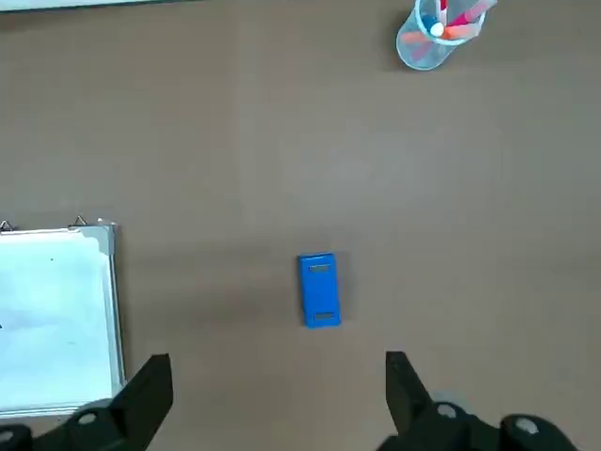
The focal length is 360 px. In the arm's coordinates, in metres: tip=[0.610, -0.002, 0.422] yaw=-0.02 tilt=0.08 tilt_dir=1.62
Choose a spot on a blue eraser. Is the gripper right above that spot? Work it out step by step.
Blue eraser: pixel (315, 267)
Where the gripper would land: (298, 251)
Gap right in the picture ≈ 0.025 m
Gap up in the picture ≈ -0.019 m
Picture right, in the arm's axes = (cos(yaw), sin(yaw)) = (cos(-0.02), sin(-0.02)) = (1.000, -0.020)
Picture up, in the arm's axes = (-sin(yaw), cos(yaw)) = (0.020, 1.000)
Move = gap right × picture right + gap up × picture up = 0.025 × (1.000, -0.020) + (-0.019) × (0.020, 1.000) = (0.025, -0.019) m
New position = tip + move = (0.610, -0.002) + (0.025, -0.019) = (0.635, -0.021) m
Length of the move = √(0.025² + (-0.019)²) = 0.031 m
Lined up (within 0.02 m)? 0.031 ≥ 0.02, so no
